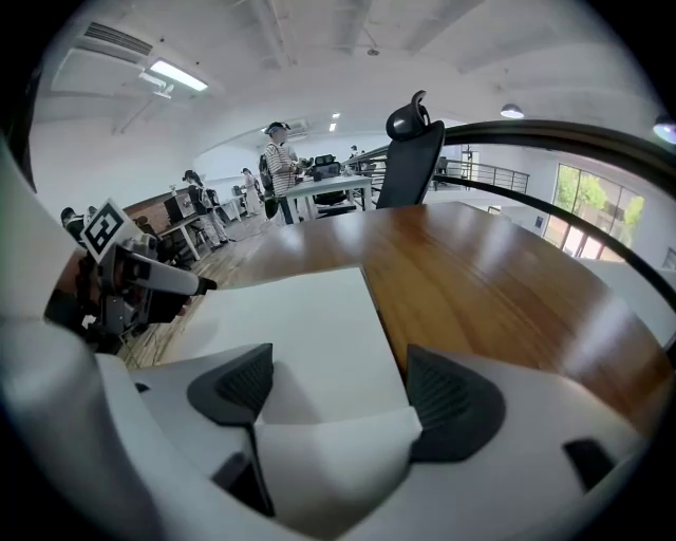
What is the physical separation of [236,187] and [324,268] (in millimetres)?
6023

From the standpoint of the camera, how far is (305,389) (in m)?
0.088

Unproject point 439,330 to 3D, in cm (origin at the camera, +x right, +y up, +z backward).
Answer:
(8.4, -5.2, -11.3)

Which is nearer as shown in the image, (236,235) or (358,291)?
(358,291)

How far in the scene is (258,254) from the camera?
0.293 metres

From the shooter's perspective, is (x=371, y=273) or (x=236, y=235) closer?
(x=371, y=273)

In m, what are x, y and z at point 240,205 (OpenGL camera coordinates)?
(-3.393, 2.151, -4.806)

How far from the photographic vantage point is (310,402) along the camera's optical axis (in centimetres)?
8.1

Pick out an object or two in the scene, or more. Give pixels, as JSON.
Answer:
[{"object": "raised page", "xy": [339, 465]}]

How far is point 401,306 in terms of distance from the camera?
0.141 m

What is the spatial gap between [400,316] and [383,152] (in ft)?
4.868

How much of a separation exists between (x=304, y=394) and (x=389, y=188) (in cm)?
87.0

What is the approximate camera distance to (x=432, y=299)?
0.141 metres

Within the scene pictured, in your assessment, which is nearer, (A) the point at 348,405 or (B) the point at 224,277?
(A) the point at 348,405

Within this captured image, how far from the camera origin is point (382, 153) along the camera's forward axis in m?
1.185

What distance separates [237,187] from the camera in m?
4.471

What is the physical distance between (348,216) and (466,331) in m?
0.366

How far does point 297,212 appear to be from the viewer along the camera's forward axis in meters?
1.416
